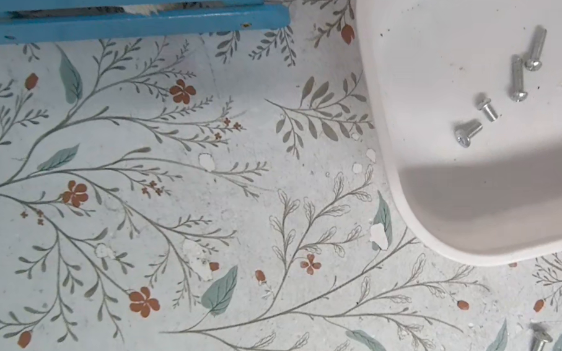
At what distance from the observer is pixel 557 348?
22.9cm

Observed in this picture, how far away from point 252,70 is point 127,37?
0.07 metres

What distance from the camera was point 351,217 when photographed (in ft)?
0.86

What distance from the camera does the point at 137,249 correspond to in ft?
0.94

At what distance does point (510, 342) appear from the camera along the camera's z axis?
0.24 meters

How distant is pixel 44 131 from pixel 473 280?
0.931ft

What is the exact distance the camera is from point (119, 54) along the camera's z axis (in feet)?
0.97

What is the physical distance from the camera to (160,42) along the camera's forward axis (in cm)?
29.3

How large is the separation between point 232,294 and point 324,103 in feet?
0.42

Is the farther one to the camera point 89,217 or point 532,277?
point 89,217

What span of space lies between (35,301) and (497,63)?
1.064 ft

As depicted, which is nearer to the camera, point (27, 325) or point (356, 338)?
point (356, 338)

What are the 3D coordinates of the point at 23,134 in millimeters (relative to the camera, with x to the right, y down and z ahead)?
(-154, -20, 305)

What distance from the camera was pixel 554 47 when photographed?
0.24 meters

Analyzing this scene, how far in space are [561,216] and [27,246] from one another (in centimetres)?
33.8

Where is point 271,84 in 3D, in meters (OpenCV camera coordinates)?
(-0.003, -0.051, 0.280)

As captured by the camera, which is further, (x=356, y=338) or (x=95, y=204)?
(x=95, y=204)

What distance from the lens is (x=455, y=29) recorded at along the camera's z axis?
0.829 feet

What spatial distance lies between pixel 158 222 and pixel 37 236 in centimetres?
7.7

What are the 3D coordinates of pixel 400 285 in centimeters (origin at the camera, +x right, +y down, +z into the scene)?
(7.7, 6.7, 25.4)

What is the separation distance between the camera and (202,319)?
27.7cm
